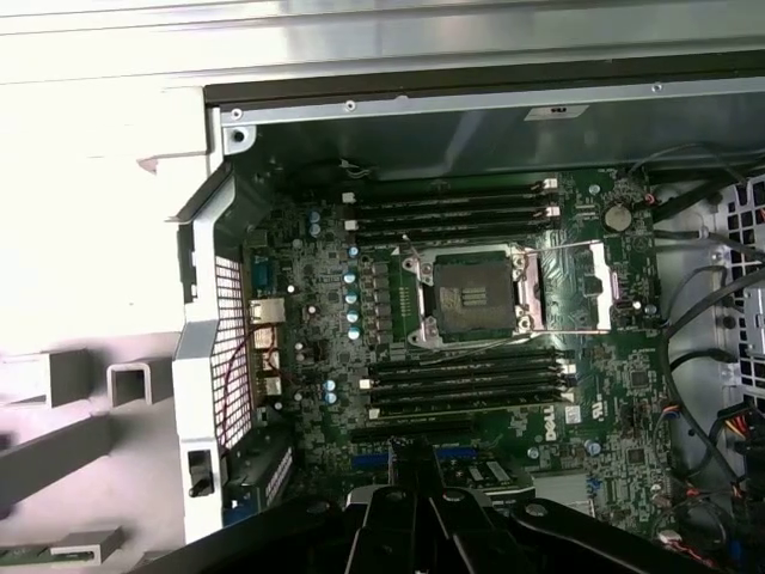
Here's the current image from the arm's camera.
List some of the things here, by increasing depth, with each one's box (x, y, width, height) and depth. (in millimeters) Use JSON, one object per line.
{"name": "gray rectangular bar", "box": [0, 415, 114, 94], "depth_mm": 274}
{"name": "black cable", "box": [683, 419, 43, 61], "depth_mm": 338}
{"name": "black cable", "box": [654, 230, 111, 32], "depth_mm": 340}
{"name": "black cable", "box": [650, 491, 79, 57], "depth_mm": 349}
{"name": "black cable", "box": [684, 497, 48, 55], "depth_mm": 350}
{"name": "green computer motherboard", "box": [244, 170, 424, 365], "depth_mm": 353}
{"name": "CPU socket", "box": [402, 242, 211, 108], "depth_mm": 354}
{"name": "black cable", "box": [671, 348, 68, 23], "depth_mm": 365}

